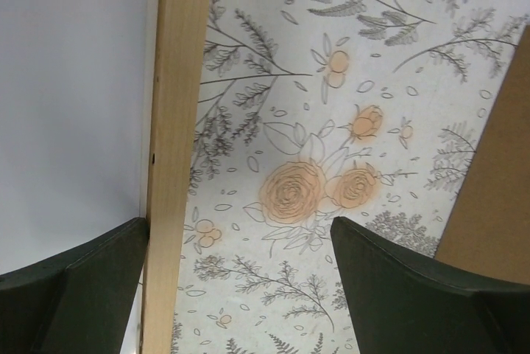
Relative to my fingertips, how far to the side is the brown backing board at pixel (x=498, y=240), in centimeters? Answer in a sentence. The lateral offset of the brown backing board at pixel (x=498, y=240) from the gripper fingertips is 15.7 centimeters to the right.
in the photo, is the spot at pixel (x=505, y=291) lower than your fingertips Yes.
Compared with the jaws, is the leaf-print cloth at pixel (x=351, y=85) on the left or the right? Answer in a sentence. To reach the leaf-print cloth at pixel (x=351, y=85), the hand has to go right.
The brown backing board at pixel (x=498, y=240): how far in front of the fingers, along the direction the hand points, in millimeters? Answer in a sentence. The brown backing board at pixel (x=498, y=240) lies ahead of the gripper tips, along the gripper axis, by 14 millimeters.
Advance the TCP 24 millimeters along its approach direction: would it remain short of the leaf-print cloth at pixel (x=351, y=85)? Yes
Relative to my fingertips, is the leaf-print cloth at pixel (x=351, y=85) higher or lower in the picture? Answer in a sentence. In the picture, the leaf-print cloth at pixel (x=351, y=85) appears higher than the fingertips.
